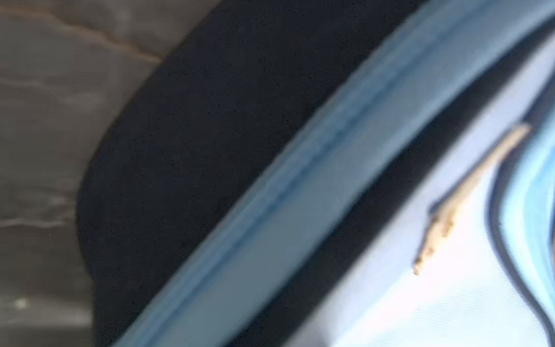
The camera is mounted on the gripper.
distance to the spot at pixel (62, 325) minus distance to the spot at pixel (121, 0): 2 cm
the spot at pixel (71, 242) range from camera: 7 cm
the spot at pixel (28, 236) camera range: 6 cm
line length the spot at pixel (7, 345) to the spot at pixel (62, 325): 1 cm
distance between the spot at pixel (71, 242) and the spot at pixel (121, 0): 5 cm
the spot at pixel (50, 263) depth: 7 cm
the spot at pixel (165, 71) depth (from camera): 6 cm
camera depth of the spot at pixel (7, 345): 7 cm
